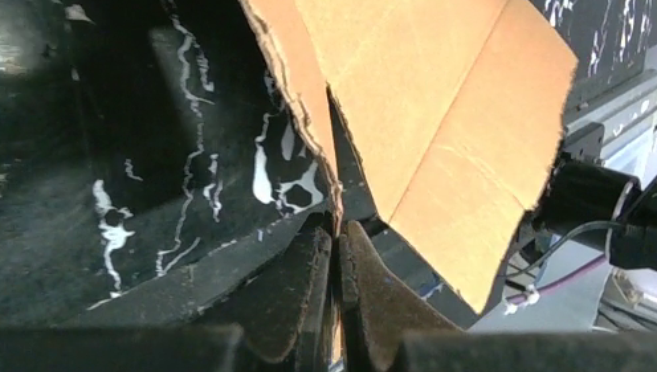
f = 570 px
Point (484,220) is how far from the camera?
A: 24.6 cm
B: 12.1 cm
A: 24.6 cm

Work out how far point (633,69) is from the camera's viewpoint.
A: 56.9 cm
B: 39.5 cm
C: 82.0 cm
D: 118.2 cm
A: 56.9 cm

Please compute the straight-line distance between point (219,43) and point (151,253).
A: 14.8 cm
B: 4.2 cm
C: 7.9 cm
C: 7.9 cm

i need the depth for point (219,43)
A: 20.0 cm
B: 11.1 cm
A: 20.0 cm

